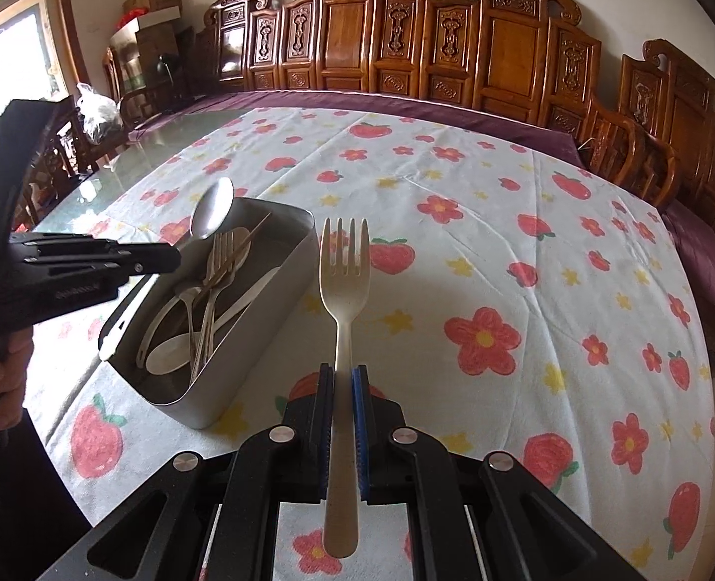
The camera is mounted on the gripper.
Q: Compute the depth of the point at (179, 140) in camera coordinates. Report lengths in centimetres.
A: Around 61.8 centimetres
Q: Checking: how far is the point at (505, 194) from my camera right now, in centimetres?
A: Around 38.9 centimetres
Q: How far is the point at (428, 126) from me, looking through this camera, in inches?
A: Around 21.6 inches
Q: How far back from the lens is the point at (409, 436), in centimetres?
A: Around 7.8 centimetres
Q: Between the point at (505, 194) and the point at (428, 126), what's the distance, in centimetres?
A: Around 25.9 centimetres
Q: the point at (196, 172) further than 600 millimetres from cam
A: No
